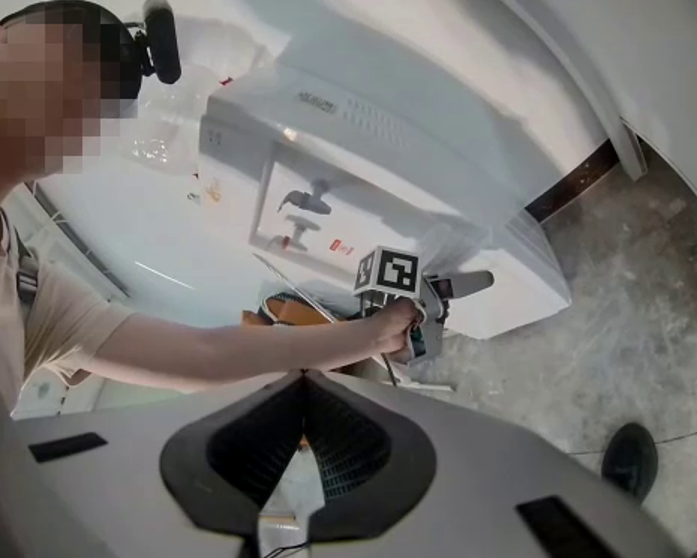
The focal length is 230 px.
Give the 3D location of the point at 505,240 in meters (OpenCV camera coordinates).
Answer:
(0.288, -0.063, 0.382)

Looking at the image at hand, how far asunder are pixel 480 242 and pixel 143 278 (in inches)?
106.84

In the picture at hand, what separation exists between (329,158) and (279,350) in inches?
9.70

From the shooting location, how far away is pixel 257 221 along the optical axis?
38.4 centimetres

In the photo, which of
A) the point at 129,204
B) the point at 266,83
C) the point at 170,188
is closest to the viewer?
the point at 266,83

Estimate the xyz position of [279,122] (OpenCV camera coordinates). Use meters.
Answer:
(-0.075, -0.184, 0.221)

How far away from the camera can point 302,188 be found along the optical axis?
13.04 inches

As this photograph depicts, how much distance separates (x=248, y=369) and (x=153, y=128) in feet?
1.540

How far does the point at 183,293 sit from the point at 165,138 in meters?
1.957

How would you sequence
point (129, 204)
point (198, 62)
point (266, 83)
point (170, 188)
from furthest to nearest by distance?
point (129, 204), point (170, 188), point (198, 62), point (266, 83)

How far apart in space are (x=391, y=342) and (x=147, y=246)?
1.655 metres

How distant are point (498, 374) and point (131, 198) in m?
1.629

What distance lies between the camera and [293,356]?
0.874 feet

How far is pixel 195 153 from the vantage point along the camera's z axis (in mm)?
343

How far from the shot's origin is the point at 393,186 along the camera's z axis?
29.0 centimetres

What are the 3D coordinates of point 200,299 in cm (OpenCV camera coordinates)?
(-136.0, 21.2, 181.6)

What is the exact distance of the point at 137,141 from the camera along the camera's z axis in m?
0.284

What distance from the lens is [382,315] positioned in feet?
1.046

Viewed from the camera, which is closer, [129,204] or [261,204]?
[261,204]

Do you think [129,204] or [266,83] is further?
[129,204]

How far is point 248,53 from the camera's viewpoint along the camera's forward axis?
310mm

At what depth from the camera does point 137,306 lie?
253.2 cm

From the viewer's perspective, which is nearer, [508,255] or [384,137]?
[384,137]
